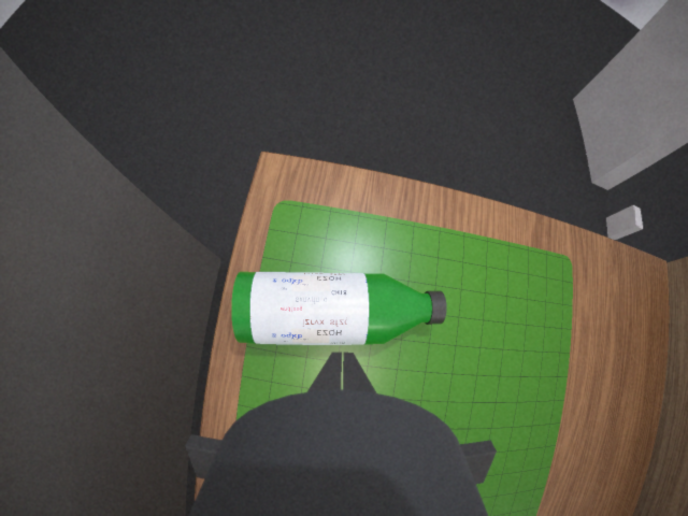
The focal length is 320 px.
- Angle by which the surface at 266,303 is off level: 2 deg
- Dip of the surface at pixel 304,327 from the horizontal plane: 33 deg
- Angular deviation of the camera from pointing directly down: 14 deg
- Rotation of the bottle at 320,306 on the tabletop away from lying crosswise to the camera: 0 deg
